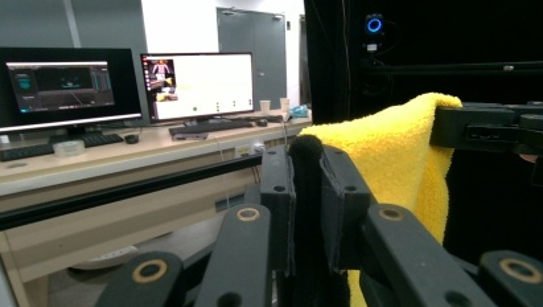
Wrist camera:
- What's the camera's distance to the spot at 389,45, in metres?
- The camera is 1.268 m from the spot at 389,45.
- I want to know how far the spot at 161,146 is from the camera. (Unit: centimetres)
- Somewhere near 126.1 cm.
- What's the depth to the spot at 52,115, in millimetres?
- 1326 mm or so.
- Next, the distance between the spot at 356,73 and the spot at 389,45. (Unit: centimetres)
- About 18.0 cm.
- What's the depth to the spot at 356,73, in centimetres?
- I'd estimate 133.1 cm.
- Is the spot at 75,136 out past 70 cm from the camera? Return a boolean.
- true
